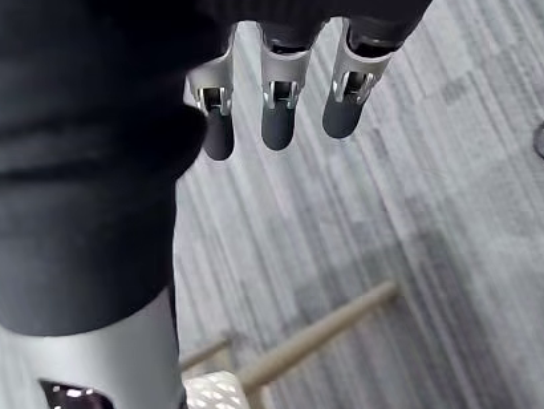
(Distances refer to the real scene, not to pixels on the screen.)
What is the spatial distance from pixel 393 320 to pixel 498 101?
37.0 cm

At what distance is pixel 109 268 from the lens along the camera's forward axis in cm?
6.0

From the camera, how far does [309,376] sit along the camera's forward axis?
0.79m

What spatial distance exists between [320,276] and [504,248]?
0.31 meters

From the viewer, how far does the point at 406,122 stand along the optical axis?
2.054 feet

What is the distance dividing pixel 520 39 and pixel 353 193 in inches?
12.46

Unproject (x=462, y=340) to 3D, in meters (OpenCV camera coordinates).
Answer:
(0.285, 0.204, 0.604)

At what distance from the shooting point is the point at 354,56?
11.9 centimetres

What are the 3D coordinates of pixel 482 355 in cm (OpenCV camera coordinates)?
(30.8, 22.0, 58.9)

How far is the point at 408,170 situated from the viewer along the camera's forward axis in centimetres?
63.3

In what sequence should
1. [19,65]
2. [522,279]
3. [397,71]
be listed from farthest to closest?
[397,71] → [522,279] → [19,65]

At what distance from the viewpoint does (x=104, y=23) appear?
0.139 feet

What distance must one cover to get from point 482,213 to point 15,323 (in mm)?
613

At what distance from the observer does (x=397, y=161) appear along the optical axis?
0.64 m

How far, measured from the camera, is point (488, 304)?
0.58 meters

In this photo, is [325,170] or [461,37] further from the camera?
[325,170]

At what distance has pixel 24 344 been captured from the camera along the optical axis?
0.07 m

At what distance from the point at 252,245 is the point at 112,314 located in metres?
0.80

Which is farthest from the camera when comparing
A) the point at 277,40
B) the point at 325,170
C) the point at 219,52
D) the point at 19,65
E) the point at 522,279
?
the point at 325,170

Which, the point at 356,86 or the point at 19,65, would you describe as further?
the point at 356,86

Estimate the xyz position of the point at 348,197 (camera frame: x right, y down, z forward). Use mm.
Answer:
(133, -13, 702)

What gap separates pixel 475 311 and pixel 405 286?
0.346ft

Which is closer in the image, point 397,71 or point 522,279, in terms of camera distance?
point 522,279
